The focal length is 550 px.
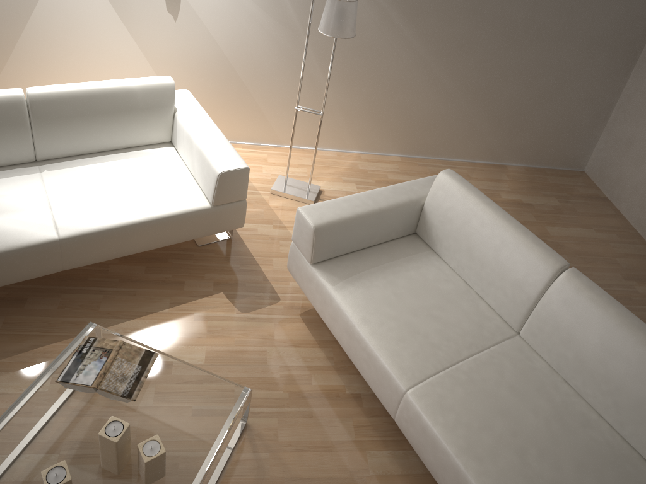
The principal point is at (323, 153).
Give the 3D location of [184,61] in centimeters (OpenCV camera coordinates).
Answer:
(-90, -60, 360)

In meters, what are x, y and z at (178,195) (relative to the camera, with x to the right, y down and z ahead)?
(-0.71, 0.21, 2.73)

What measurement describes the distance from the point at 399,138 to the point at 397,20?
2.99ft

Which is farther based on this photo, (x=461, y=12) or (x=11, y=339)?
(x=461, y=12)

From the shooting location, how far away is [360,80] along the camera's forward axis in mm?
3806

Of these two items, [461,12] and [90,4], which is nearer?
[90,4]

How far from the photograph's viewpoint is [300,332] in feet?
8.62

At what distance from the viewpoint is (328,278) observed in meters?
2.42

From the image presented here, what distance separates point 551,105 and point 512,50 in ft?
1.95

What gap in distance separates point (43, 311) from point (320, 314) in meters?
1.25

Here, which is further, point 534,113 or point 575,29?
point 534,113

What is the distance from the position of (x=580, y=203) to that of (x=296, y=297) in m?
2.37

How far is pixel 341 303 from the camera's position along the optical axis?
2319 mm

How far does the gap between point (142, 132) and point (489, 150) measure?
102 inches

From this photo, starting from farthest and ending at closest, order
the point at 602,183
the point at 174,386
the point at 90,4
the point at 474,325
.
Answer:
the point at 602,183 → the point at 90,4 → the point at 474,325 → the point at 174,386

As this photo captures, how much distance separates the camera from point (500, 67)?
12.7 ft

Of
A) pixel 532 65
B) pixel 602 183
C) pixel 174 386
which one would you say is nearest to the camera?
pixel 174 386

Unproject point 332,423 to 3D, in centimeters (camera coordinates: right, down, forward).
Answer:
(4, 111, 226)

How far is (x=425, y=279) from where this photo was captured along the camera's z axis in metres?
2.49

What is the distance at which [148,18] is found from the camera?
3.42 m

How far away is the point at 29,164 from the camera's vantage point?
2.75m

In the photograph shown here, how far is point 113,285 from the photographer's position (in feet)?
8.81

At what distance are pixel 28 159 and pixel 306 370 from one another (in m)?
1.70
